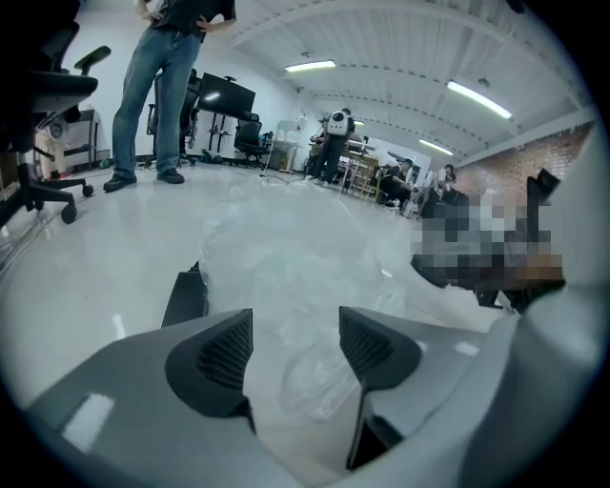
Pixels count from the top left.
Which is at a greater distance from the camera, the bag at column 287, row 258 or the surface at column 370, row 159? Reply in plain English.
I'd go with the surface at column 370, row 159.

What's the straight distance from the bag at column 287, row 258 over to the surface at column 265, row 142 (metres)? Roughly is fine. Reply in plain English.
Approximately 4.0 m.

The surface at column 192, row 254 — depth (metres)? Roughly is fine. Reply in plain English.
0.3 m, roughly.

